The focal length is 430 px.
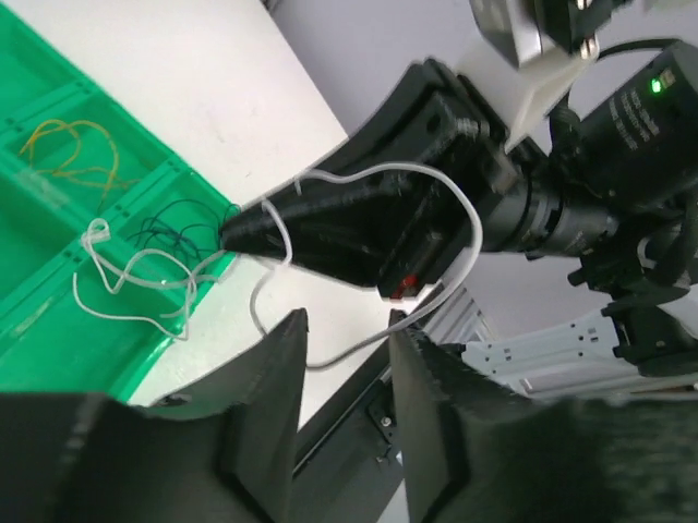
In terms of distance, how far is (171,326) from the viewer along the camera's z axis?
0.436 m

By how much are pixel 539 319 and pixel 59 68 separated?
885 mm

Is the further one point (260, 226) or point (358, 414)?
point (358, 414)

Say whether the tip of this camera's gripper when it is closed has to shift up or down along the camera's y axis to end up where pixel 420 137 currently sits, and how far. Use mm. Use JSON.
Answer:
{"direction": "up", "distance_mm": 71}

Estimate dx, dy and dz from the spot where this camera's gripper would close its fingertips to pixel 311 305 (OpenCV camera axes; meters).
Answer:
(-0.059, 0.040, 0.503)

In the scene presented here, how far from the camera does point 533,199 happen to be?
0.684 ft

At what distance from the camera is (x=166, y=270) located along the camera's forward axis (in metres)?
0.525

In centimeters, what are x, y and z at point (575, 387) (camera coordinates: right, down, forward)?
(41.3, 22.0, 78.4)

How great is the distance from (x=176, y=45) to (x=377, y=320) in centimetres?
55.3

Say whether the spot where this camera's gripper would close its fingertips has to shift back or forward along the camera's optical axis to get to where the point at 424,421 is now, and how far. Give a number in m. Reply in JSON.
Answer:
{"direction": "back", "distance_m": 0.068}

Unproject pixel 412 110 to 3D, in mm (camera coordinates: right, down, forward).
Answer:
(27, -68, 185)

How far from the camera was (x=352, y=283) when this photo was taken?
8.94 inches

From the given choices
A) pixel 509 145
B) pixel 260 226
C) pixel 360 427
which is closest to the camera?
pixel 509 145

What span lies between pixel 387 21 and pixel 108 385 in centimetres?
74.8

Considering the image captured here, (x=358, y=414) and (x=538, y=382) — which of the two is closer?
(x=358, y=414)

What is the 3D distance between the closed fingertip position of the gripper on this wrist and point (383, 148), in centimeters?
8.6

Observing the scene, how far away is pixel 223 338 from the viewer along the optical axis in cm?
54.4

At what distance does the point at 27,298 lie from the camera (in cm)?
36.4

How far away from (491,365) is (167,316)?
409mm

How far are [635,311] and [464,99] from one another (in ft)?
1.301

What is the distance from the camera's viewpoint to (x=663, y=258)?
0.236m

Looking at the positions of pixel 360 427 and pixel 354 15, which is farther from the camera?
pixel 354 15

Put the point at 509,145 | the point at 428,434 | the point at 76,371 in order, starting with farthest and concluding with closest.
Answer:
the point at 76,371
the point at 509,145
the point at 428,434

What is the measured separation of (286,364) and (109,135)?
0.560 meters

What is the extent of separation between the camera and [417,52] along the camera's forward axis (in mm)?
783

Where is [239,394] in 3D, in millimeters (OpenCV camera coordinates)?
(-20, 23, 76)

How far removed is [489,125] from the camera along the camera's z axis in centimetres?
17.0
